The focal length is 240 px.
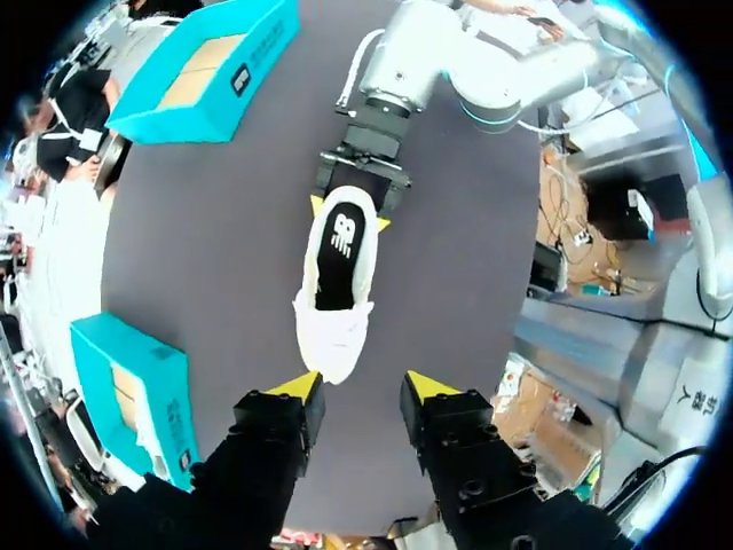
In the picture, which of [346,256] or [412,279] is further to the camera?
[412,279]

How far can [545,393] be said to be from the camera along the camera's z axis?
1.367 meters

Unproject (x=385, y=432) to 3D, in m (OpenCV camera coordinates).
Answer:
(0.043, 0.307, 0.420)

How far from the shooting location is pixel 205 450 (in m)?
0.382

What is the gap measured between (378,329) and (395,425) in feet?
0.698

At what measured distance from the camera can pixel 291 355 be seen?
1.278 feet

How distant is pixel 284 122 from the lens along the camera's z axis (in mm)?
357

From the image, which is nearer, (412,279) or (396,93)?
(396,93)

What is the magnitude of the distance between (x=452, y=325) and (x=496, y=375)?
0.566ft

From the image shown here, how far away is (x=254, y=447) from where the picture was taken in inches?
2.58

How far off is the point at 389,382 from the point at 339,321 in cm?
18.8

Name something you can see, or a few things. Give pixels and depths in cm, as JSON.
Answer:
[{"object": "shoe", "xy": [335, 288], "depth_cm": 35.2}, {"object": "dark insole", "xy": [341, 245], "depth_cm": 34.8}]

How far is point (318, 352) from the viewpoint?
1.033 ft

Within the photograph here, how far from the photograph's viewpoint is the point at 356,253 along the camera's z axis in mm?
350

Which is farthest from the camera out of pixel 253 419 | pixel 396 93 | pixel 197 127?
pixel 197 127

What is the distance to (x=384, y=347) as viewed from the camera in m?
0.405

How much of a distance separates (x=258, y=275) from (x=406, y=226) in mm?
259

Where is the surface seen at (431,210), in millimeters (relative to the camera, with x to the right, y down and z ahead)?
(116, -122, 396)
